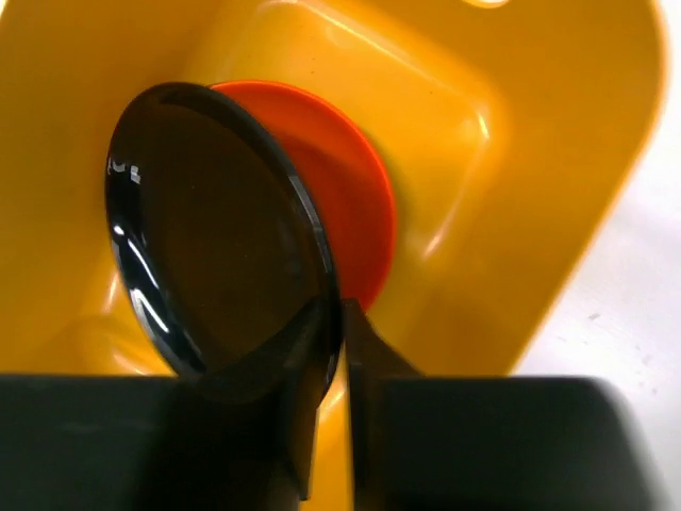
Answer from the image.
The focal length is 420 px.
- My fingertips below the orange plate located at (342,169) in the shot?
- yes
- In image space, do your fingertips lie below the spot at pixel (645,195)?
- yes
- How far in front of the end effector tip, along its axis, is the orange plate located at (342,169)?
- ~9.9 cm
